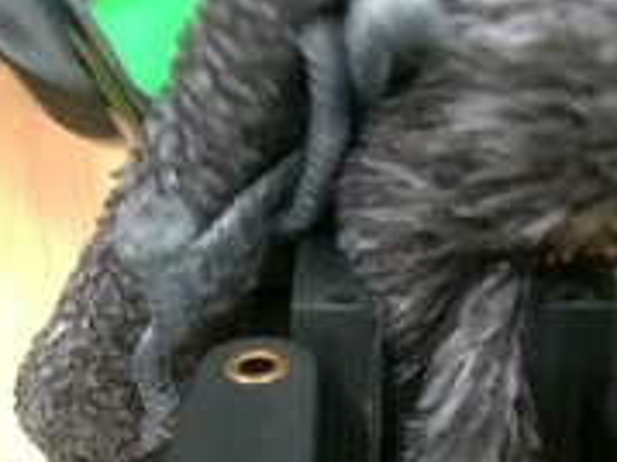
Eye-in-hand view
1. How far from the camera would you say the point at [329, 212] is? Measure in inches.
Roughly 3.1 in.
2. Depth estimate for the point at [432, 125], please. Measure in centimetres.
The point at [432, 125] sits about 6.8 cm away.
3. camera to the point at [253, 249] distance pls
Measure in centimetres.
About 8.4 cm from the camera.
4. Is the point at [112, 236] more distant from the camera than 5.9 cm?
Yes
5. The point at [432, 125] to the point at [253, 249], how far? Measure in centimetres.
About 2.6 cm apart.
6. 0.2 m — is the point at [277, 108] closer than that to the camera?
Yes
